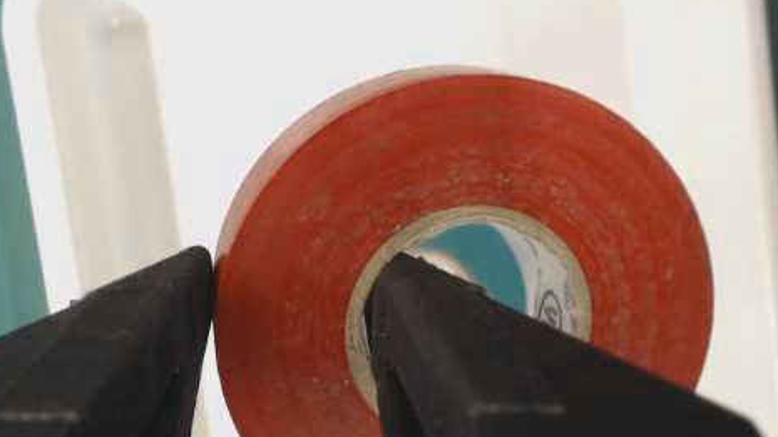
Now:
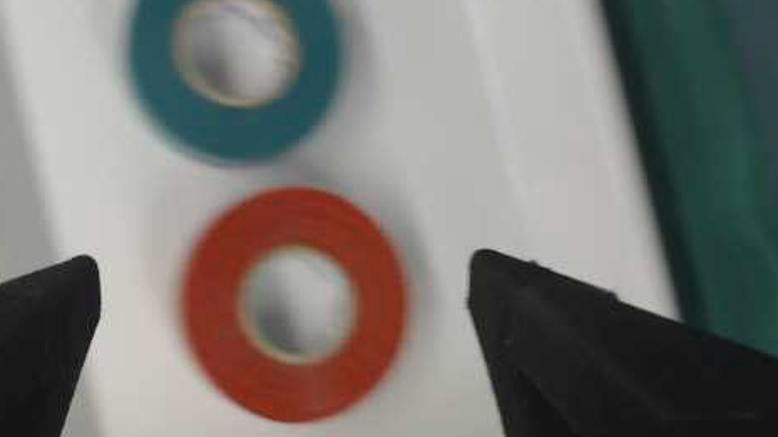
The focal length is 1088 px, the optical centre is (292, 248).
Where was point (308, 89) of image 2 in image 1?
hidden
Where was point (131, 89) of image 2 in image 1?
hidden
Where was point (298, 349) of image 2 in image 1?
out of view
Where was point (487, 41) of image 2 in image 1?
hidden
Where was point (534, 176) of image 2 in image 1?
hidden
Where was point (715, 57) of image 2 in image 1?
out of view
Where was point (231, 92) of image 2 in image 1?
hidden
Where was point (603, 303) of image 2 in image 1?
on the gripper
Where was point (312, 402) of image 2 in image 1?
out of view
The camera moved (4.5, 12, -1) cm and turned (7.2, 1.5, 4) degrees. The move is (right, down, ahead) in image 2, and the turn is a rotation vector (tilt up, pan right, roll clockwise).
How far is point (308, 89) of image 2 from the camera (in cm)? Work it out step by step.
In image 1: hidden, so can't triangulate
Depth by eye ≈ 34.5 cm
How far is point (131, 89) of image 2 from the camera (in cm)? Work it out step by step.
In image 1: hidden, so can't triangulate
Depth by eye ≈ 35.2 cm
